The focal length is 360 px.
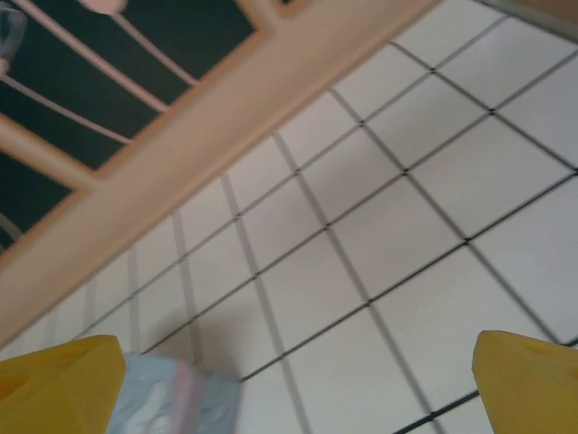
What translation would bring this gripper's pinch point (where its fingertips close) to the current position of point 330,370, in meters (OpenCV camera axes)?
(0.035, 0.098, 0.222)

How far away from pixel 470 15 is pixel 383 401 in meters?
0.44

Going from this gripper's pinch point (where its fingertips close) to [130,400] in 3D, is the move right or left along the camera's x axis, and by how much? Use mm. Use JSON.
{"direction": "left", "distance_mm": 146}

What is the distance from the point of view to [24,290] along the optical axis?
0.62 meters

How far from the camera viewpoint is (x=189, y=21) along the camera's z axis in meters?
0.43

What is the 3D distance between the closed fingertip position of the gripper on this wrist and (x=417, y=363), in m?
0.23

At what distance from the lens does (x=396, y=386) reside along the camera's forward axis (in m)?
0.28

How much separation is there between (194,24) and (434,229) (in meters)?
0.36

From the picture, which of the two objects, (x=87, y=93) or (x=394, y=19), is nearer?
(x=87, y=93)

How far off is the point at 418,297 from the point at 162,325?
1.048 ft

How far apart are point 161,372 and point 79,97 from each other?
0.35 meters

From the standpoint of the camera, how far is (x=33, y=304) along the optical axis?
2.114ft

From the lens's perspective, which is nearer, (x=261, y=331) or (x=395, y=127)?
(x=261, y=331)

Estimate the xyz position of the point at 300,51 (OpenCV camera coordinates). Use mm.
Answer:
(16, -231, 487)

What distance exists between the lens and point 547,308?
25.2 centimetres

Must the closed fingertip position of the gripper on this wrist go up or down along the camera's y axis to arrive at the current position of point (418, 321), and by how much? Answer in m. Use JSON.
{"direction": "down", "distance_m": 0.049}

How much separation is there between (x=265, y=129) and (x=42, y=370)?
19.28 inches

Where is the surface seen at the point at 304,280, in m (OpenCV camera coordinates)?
(0.017, 0.062, 0.373)

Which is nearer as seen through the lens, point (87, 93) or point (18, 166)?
point (87, 93)

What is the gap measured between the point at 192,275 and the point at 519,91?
0.42 meters

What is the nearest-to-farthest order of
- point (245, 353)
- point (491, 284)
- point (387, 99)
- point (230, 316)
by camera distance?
point (491, 284) < point (245, 353) < point (230, 316) < point (387, 99)

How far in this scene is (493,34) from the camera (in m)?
0.39

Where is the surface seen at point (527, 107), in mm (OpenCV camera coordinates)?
(225, -107, 332)

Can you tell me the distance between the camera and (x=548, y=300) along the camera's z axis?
0.25 metres

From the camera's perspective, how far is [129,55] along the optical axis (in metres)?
0.43

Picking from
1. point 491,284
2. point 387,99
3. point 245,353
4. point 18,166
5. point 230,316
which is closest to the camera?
point 491,284

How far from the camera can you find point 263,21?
450 millimetres
